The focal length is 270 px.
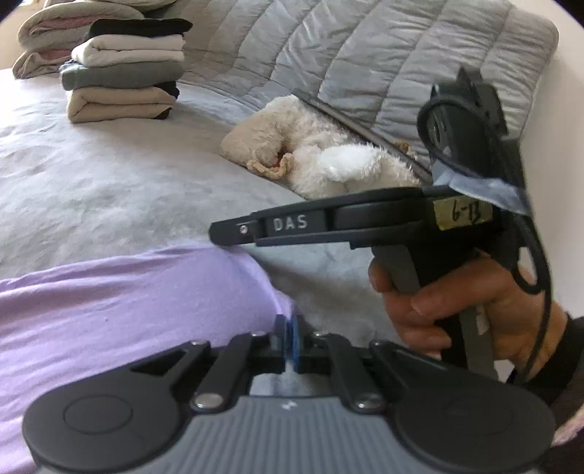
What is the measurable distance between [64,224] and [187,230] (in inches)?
4.10

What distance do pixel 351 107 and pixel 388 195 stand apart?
49.2 centimetres

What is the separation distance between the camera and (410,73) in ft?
1.34

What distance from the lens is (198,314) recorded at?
0.486ft

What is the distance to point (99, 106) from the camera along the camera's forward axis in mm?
300

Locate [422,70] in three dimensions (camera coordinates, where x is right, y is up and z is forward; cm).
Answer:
(26.4, 36.8, 39.5)

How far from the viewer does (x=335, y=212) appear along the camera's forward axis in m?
0.11

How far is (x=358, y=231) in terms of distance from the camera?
10.3cm

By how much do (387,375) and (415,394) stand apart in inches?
0.63

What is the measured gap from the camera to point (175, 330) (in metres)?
0.14

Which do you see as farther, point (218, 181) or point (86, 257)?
point (218, 181)

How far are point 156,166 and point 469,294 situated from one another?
30.1cm

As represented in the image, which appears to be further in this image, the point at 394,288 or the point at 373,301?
the point at 373,301

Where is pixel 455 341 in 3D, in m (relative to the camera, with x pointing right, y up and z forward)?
(0.101, -0.050, 0.136)

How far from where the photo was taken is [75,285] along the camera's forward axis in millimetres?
124

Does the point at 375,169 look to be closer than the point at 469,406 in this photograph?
No

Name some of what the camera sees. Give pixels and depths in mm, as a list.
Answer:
- quilted grey headboard (365, 65): 446 mm
- purple shirt (120, 310): 130 mm

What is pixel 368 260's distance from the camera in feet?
0.90
